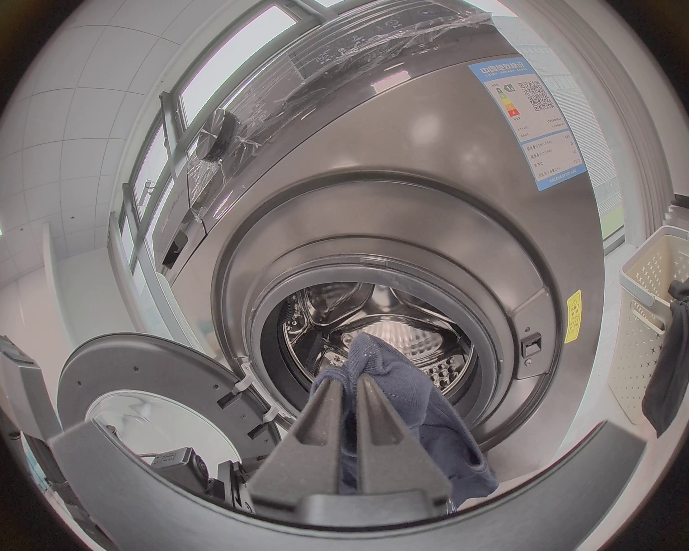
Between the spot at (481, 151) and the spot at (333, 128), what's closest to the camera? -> the spot at (481, 151)
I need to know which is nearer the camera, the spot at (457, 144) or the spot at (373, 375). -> the spot at (373, 375)
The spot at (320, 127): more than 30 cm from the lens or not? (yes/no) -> no
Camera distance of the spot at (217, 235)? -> 18.7 cm
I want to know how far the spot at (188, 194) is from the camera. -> 17.9 cm
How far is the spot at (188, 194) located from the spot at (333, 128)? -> 19.7 cm
